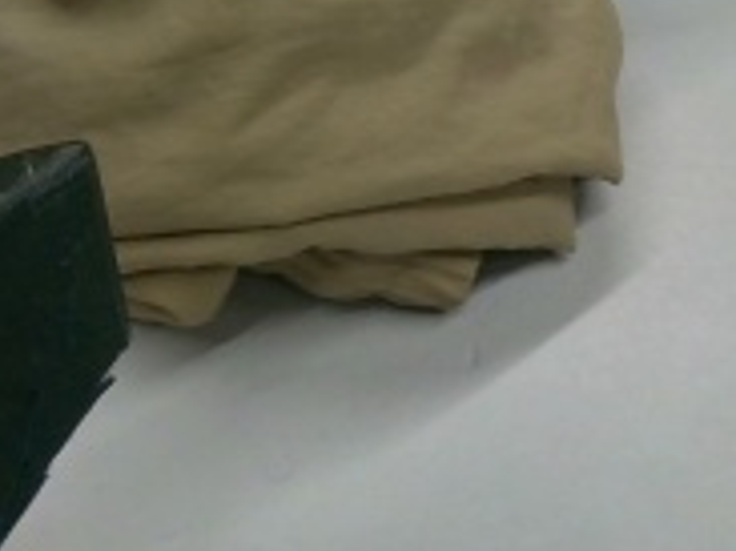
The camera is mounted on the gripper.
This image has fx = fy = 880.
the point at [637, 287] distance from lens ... 7.3 inches
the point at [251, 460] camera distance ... 6.2 inches
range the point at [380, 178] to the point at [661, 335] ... 2.7 inches
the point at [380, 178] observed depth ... 6.2 inches
